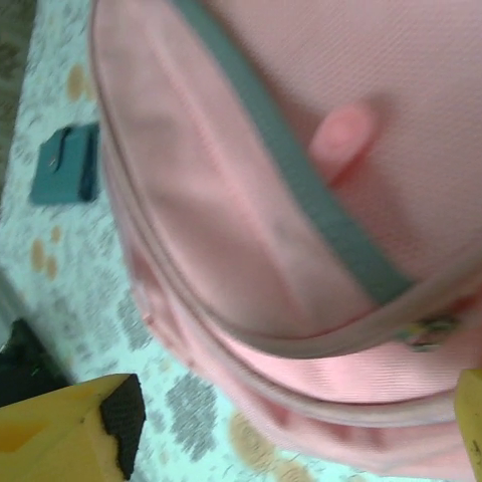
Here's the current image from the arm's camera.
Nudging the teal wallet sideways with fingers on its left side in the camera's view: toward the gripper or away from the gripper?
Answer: Toward the gripper.
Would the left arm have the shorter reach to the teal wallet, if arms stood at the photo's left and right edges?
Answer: Yes.
